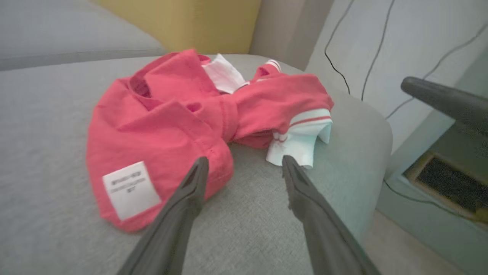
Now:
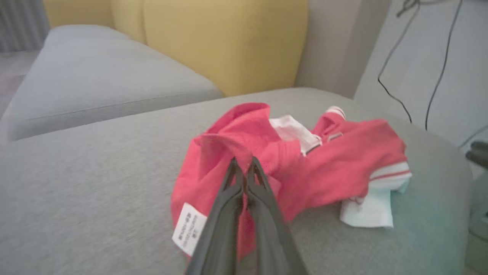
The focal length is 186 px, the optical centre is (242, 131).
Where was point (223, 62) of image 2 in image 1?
[171, 20]
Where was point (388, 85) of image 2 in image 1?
[334, 60]
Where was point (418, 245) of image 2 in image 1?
[333, 182]
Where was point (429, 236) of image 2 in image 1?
[343, 176]
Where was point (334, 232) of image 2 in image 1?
[259, 170]
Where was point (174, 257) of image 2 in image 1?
[84, 194]
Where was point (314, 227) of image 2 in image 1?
[241, 166]
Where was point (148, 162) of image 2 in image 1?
[64, 110]
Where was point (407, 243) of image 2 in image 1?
[323, 181]
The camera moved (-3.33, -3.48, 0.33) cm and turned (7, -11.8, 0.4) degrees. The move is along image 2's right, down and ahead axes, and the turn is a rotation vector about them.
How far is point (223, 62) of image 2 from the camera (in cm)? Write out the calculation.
In image 1: (171, 20)
Lens distortion: small
Without the rotation = (171, 20) rotated by (-7, 11.8, -0.4) degrees = (214, 54)
Shift in x = 214 − 223 = -9 px, too small to triangulate
Depth ≈ 65.7 cm
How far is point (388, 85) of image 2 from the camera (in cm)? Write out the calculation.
In image 1: (334, 60)
Lens distortion: too large to triangulate
Depth ≈ 72.7 cm
